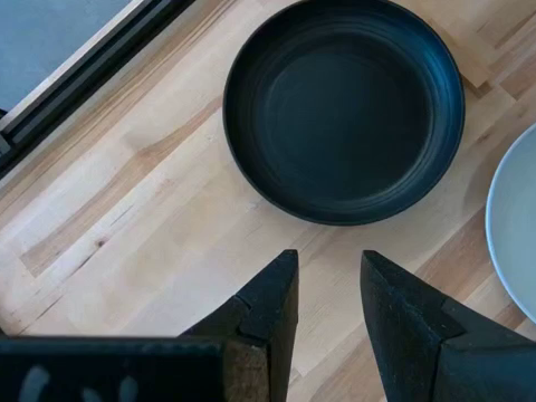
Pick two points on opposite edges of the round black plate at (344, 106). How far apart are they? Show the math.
Real span ~ 19.6 cm
Edges: (223, 112), (463, 112)
Span in the image = 463 - 223 = 240 px
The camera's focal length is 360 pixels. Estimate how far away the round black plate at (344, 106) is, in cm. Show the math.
Depth = focal length * real span / span in the image = 360 * 19.6 / 240 = 29.4 cm
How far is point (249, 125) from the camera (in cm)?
31.0
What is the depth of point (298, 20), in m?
0.31
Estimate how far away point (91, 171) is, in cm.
32.9
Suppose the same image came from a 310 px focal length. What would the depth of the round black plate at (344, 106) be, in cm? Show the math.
Depth = focal length * real span / span in the image = 310 * 19.6 / 240 = 25.3 cm
